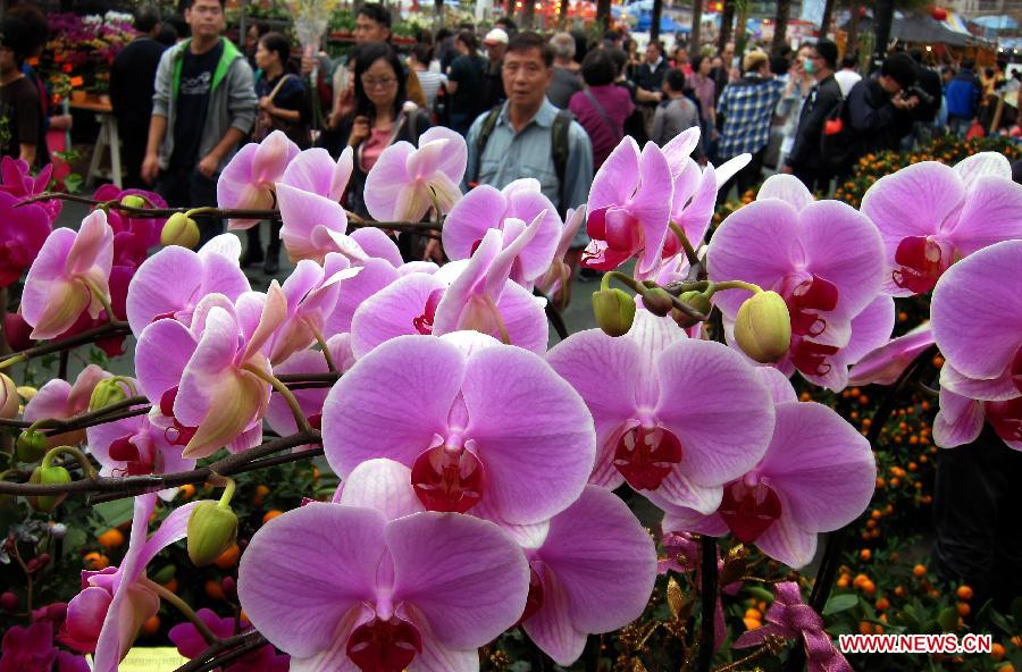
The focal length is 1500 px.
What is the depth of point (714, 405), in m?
2.24
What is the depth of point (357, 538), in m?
2.18
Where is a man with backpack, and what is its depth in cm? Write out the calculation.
Location: (529, 133)
Edge pixels: (511, 38), (577, 242)
Apparent size = sqrt((577 - 511)**2 + (242 - 38)**2) = 214 px
Real size ~ 70.1 cm
Distance = focal length * real size / apparent size = 1500 * 70.1 / 214 = 491.4 cm
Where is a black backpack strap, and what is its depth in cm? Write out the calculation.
Location: (560, 148)
Edge pixels: (559, 206), (561, 110)
Apparent size = sqrt((561 - 559)**2 + (206 - 110)**2) = 96 px
Real size ~ 31.1 cm
Distance = focal length * real size / apparent size = 1500 * 31.1 / 96 = 485.9 cm
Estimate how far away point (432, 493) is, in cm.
217.9
